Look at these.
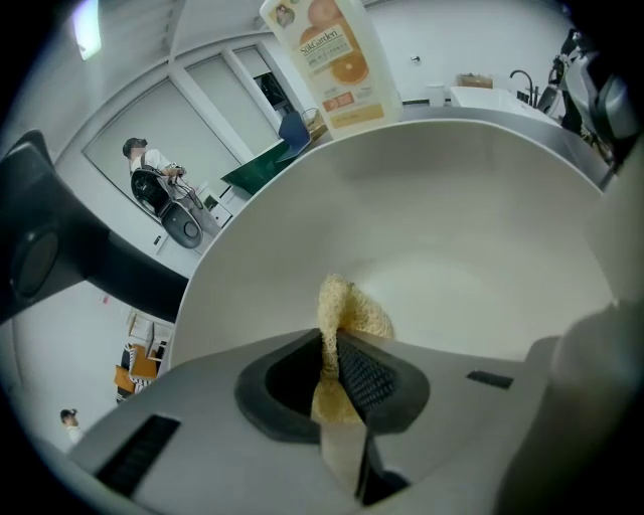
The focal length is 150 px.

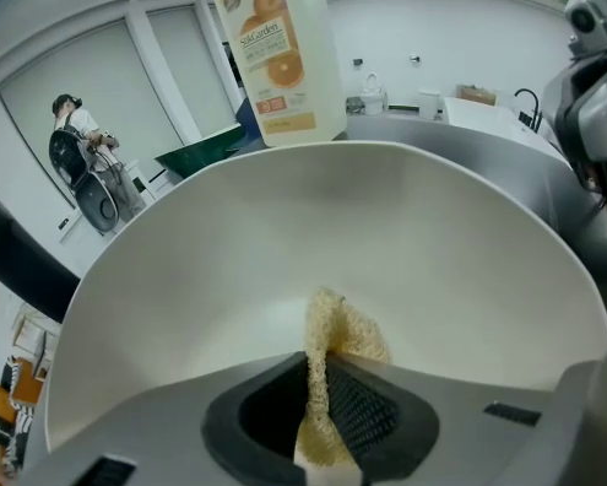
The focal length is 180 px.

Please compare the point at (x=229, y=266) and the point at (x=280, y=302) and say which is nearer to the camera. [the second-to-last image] point at (x=229, y=266)
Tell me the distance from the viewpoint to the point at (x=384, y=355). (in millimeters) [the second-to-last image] 63
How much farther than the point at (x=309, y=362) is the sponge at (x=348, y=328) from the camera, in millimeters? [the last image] 22
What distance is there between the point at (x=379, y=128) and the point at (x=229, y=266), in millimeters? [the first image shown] 144
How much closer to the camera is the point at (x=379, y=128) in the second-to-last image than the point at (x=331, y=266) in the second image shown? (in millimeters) 59
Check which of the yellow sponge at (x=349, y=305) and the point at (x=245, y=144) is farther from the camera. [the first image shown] point at (x=245, y=144)
